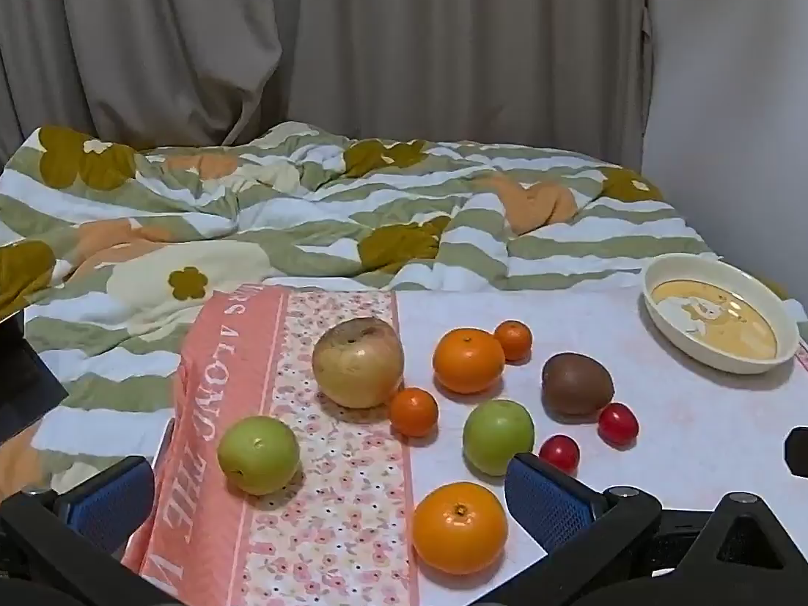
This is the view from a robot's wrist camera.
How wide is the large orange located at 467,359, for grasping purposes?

About 0.059 m.

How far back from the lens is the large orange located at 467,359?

About 0.422 m.

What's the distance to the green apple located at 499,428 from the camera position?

About 0.360 m.

